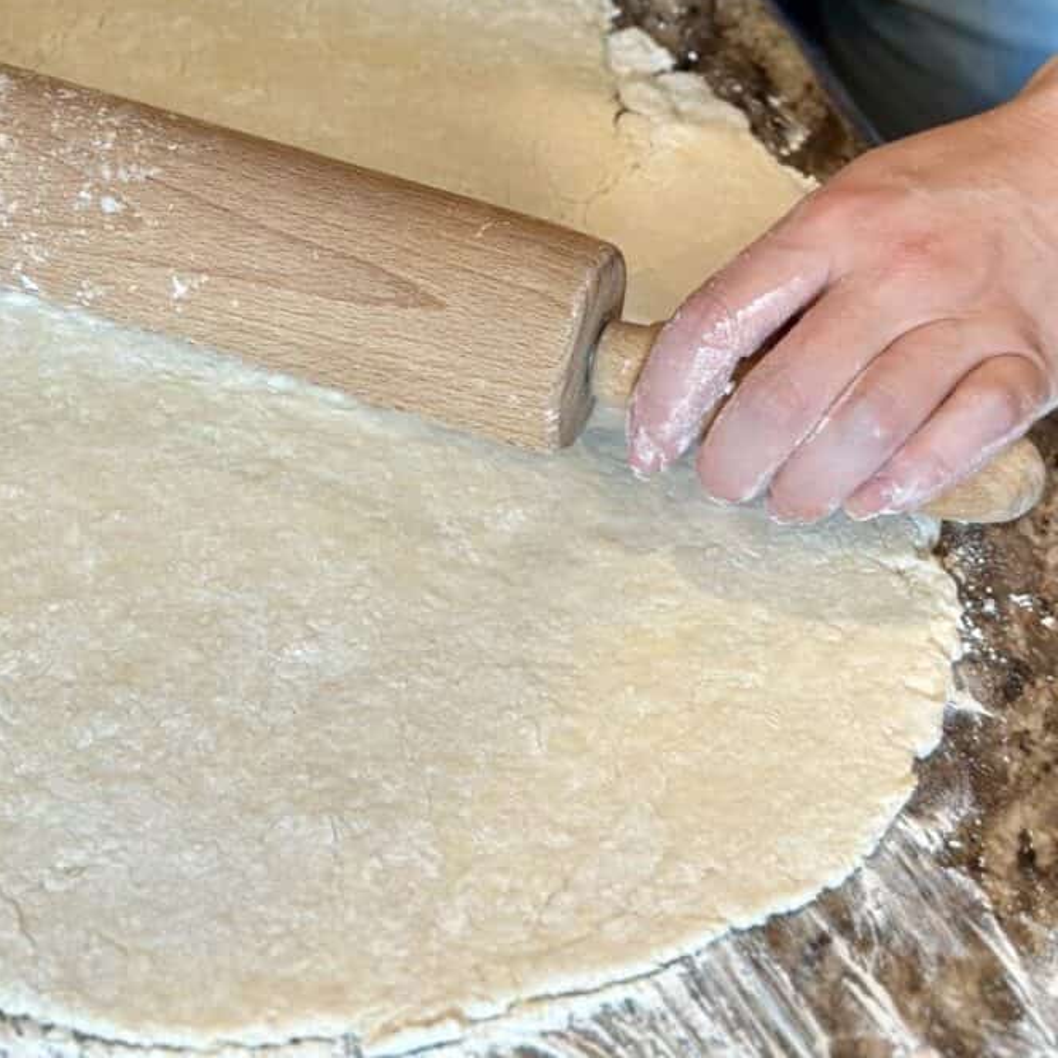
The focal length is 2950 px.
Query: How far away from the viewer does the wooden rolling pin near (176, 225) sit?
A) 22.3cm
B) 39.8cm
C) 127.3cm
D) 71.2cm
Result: D) 71.2cm
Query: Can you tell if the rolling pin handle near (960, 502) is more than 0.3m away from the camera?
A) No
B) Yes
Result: B) Yes
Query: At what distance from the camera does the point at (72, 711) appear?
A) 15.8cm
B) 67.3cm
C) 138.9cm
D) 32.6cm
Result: B) 67.3cm
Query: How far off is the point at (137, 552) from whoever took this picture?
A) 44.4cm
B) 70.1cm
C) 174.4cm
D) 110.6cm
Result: B) 70.1cm
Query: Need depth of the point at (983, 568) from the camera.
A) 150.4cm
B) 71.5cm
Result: B) 71.5cm
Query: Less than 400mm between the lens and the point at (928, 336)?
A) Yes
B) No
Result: B) No
